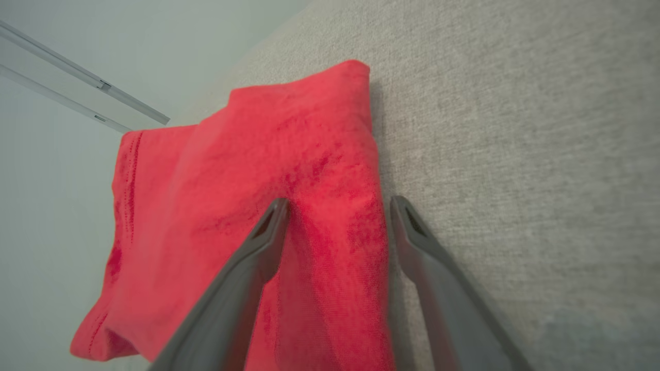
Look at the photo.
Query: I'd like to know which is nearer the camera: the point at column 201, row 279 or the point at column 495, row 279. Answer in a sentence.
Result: Checking the point at column 201, row 279 against the point at column 495, row 279, the one with less depth is the point at column 495, row 279.
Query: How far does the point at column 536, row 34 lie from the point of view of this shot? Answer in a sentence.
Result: Seen from the camera, the point at column 536, row 34 lies at a depth of 11.1 centimeters.
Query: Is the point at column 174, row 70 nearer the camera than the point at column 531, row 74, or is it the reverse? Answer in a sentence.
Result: Looking at the point at column 174, row 70 and the point at column 531, row 74, what sits nearer the lens is the point at column 531, row 74.
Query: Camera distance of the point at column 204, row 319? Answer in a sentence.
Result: The depth at the point at column 204, row 319 is 6.0 centimeters.
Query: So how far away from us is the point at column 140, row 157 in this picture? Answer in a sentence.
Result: From where the picture was taken, the point at column 140, row 157 is about 18.9 centimeters away.
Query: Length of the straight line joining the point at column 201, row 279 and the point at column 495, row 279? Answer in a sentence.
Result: The actual distance between the point at column 201, row 279 and the point at column 495, row 279 is close to 12.4 centimeters.
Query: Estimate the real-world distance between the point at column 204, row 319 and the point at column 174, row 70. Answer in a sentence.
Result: The Euclidean distance from the point at column 204, row 319 to the point at column 174, row 70 measures 103.4 centimeters.
